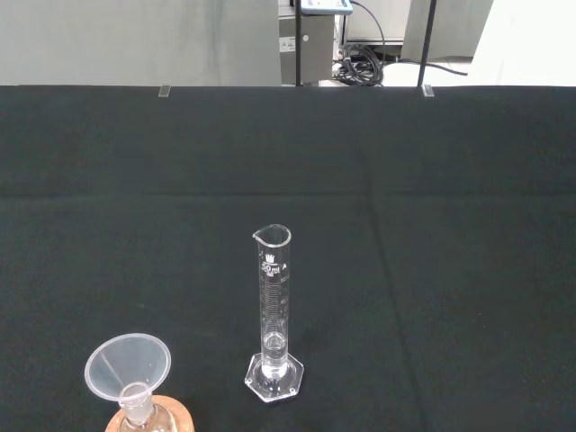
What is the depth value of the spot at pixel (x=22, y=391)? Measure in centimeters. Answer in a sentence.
The spot at pixel (x=22, y=391) sits 55.3 cm from the camera.
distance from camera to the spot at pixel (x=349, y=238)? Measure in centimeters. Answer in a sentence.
The spot at pixel (x=349, y=238) is at a depth of 73.2 cm.
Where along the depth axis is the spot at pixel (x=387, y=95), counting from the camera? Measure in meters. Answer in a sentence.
The distance from the camera to the spot at pixel (x=387, y=95) is 1.038 m.
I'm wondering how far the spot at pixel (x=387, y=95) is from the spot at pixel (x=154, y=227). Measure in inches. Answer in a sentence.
distance from the spot at pixel (x=154, y=227) to the spot at pixel (x=387, y=95) is roughly 20.8 in
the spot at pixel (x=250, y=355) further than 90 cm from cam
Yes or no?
No
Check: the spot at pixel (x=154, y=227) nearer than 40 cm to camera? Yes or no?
No
